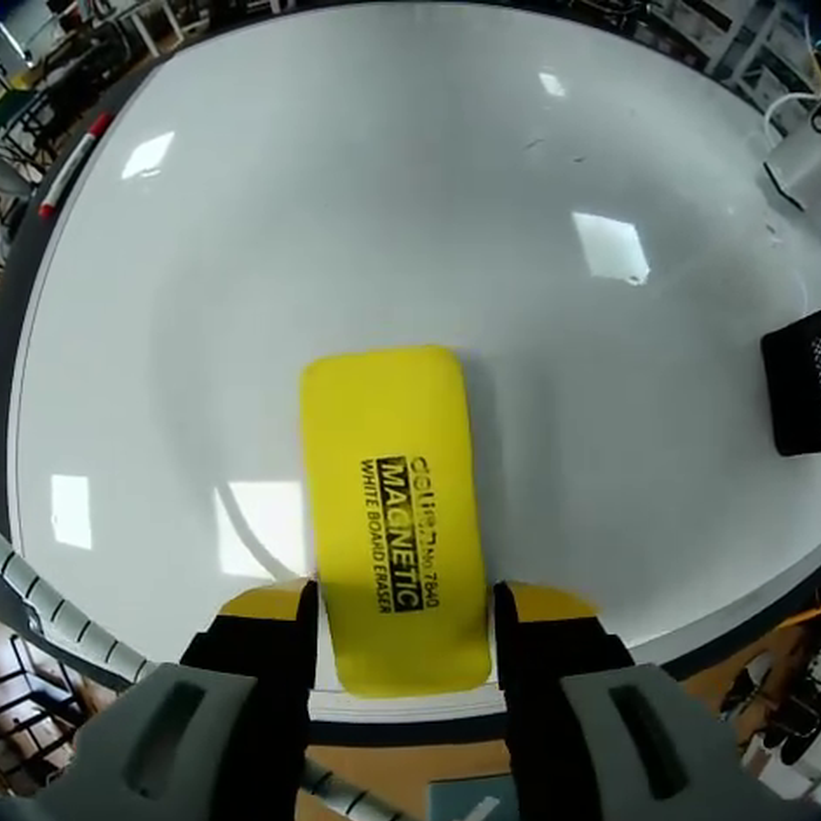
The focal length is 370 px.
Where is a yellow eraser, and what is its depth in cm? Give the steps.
Position in the image: (384, 413)
Endpoints: (314, 531), (474, 514)
Span in pixels = √((474 − 314)² + (531 − 514)²) = 161 px
Real span ≈ 4.2 cm
Distance = focal length × real span ÷ span in pixels = 370 × 4.2 ÷ 161 = 9.7 cm
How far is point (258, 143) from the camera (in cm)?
15.3
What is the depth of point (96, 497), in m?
0.129
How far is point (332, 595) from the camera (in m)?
0.091
